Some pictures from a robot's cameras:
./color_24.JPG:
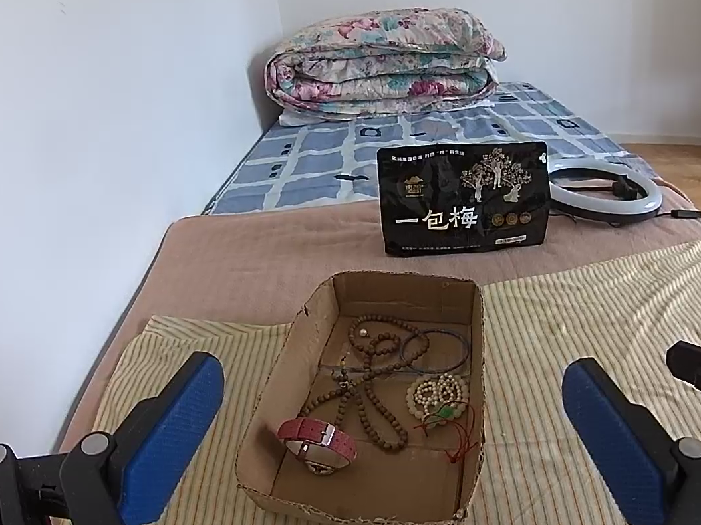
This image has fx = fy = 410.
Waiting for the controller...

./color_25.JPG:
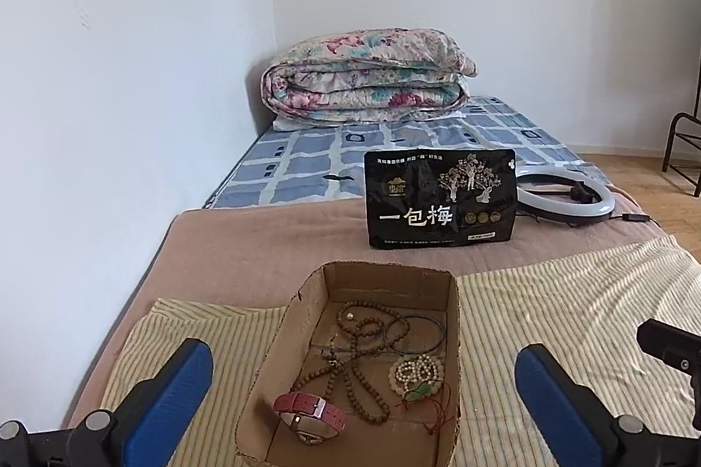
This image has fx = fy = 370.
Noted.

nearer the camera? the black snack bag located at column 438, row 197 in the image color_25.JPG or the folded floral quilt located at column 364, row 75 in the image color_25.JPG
Going with the black snack bag.
